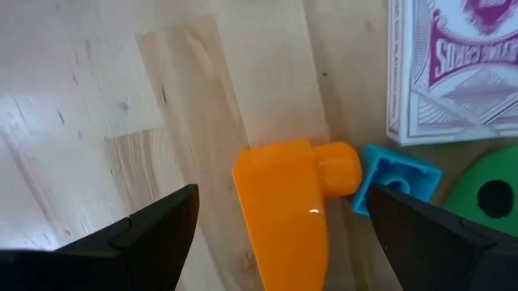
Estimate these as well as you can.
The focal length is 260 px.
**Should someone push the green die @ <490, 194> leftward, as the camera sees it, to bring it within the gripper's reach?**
Yes.

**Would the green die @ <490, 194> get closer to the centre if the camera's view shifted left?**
No.

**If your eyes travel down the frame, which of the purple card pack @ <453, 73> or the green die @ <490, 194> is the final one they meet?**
The green die.

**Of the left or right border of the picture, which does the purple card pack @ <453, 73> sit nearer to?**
Right.

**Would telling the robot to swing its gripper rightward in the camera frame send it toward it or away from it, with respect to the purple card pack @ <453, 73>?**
Toward it.

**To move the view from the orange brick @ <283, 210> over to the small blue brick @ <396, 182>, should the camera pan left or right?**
Right.

